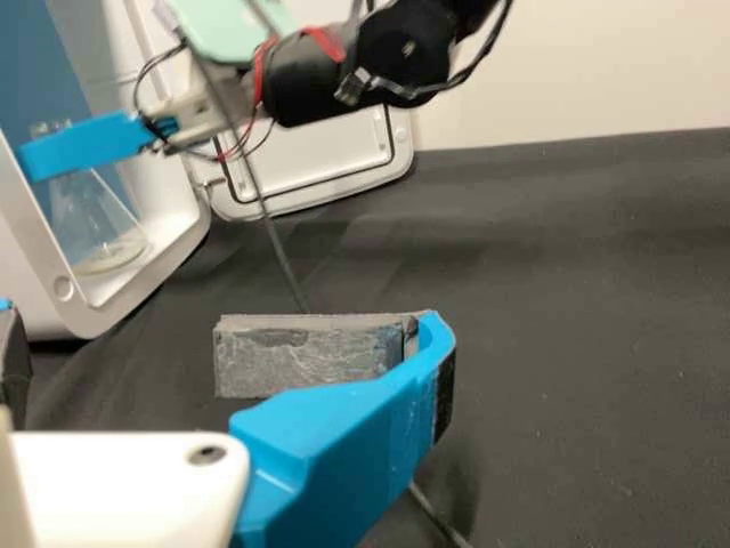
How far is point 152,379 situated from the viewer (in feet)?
1.229

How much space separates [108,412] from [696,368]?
14.27 inches

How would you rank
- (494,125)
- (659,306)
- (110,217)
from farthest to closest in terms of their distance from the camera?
(494,125)
(110,217)
(659,306)

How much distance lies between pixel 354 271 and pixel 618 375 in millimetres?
240

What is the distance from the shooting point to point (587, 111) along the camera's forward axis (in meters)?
0.658

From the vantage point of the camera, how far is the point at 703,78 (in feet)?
1.958

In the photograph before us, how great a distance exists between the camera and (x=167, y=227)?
0.601 m

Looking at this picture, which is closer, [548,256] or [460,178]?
[548,256]

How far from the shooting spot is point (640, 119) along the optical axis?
2.098 ft

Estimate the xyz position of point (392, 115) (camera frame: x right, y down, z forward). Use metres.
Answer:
(0.039, -0.203, 0.647)

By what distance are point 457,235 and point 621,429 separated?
263 mm

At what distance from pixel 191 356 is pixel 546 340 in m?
0.258

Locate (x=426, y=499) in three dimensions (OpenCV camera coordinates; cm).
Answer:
(3.0, 10.5, 24.2)

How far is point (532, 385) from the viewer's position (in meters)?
0.294

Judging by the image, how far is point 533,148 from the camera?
674 mm

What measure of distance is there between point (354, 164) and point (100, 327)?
1.175ft

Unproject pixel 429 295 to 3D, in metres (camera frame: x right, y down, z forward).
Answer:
(0.053, 0.015, 0.404)

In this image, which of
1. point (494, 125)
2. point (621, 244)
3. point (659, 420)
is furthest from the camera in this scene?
point (494, 125)

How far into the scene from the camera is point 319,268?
48.4 centimetres

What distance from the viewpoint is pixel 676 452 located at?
0.785ft

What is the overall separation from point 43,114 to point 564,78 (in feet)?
1.960

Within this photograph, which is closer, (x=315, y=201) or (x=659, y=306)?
(x=659, y=306)
